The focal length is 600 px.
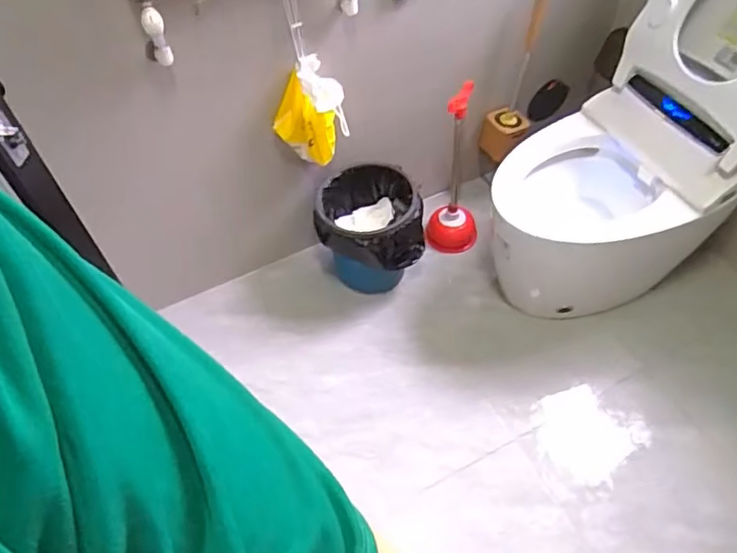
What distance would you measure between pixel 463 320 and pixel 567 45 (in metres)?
0.79

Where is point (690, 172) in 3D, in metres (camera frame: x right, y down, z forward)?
(0.696, -0.225, 1.304)

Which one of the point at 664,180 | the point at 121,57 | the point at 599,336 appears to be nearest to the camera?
the point at 121,57

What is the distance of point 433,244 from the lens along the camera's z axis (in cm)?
174.5

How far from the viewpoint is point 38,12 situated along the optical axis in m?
1.20

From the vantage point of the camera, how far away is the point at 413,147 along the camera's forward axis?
5.422 ft

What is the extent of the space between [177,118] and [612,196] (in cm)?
102.1

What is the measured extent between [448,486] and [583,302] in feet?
1.93

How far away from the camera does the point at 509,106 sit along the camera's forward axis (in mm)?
1654

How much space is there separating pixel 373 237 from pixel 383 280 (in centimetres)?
18.1

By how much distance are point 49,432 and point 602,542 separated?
1.37 meters

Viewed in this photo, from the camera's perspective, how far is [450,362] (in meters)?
1.52

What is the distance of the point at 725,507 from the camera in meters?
1.29

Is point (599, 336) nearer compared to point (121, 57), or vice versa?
point (121, 57)

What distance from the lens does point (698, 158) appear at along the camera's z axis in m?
1.29

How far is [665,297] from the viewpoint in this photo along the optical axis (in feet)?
4.99

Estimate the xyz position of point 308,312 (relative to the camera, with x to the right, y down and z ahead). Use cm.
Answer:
(-16.0, 9.6, 159.1)

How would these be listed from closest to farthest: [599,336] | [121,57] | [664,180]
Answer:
[121,57]
[664,180]
[599,336]

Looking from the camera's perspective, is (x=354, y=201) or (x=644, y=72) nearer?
(x=644, y=72)

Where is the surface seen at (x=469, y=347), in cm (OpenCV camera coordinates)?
(25.9, 18.4, 154.2)

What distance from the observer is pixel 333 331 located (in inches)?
61.73

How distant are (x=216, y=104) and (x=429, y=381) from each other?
2.706ft
